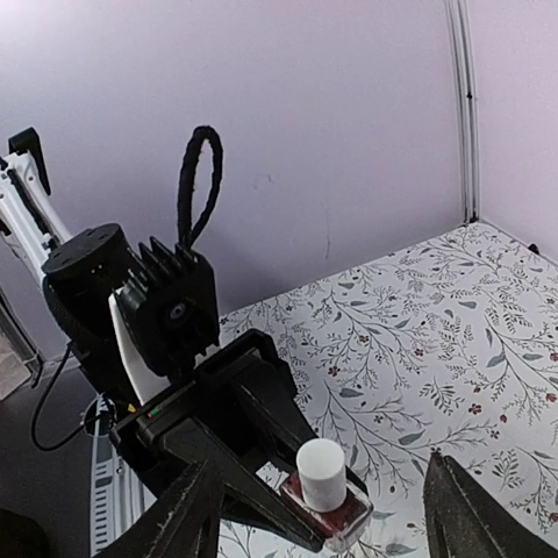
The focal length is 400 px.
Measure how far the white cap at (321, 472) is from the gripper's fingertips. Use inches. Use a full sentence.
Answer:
The distance from the fingertips to the white cap at (321, 472) is 0.7 in.
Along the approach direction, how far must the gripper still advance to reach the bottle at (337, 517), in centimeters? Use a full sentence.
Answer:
Along the gripper's pointing direction, the bottle at (337, 517) lies ahead of the fingertips by 1.4 cm.
